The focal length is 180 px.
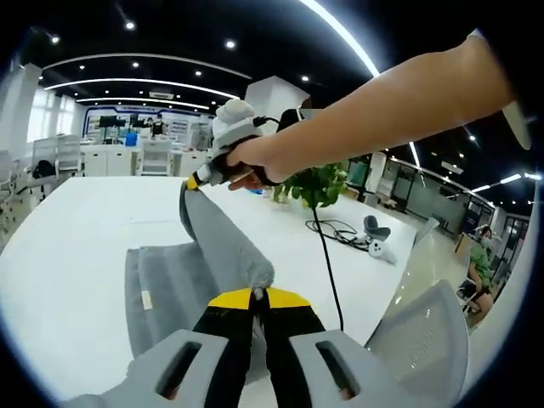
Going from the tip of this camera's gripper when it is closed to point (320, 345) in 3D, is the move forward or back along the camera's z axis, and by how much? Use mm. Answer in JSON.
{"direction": "back", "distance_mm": 70}

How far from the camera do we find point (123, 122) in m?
3.99

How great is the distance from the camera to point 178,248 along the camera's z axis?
1.309ft

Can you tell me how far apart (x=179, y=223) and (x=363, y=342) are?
568 mm

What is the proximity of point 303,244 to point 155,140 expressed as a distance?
8.914 feet

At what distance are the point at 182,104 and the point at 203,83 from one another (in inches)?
58.61

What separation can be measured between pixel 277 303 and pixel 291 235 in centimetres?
55.6

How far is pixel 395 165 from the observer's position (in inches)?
196.75

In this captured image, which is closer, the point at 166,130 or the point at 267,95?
the point at 267,95

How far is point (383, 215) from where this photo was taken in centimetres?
141.2

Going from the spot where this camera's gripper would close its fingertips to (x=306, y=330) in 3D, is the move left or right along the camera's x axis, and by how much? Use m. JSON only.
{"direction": "right", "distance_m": 0.020}

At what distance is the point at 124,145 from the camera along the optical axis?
7.770 ft

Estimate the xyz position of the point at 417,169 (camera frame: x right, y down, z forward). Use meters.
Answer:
(5.111, -1.283, 4.367)

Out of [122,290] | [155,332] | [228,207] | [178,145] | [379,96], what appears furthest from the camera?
[178,145]

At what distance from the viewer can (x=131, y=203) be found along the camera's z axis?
542 millimetres

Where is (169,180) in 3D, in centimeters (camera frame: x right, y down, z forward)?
(-56.0, -15.7, 93.5)

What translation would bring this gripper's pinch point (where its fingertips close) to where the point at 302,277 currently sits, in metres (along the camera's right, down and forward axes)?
(0.090, 0.119, 0.286)

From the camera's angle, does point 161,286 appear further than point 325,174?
No

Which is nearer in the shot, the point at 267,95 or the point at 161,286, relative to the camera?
the point at 161,286

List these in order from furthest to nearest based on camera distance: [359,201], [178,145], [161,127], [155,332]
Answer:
1. [161,127]
2. [178,145]
3. [359,201]
4. [155,332]

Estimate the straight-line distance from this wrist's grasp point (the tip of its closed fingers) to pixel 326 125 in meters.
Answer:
0.18

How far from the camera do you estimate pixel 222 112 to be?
261 millimetres

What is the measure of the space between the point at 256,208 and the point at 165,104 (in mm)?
6216

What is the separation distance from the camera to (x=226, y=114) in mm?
260

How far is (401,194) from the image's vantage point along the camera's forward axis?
16.219 feet

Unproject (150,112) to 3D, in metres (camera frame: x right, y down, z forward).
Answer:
(-3.873, -3.196, 4.537)

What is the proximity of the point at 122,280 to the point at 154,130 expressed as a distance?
629.0cm
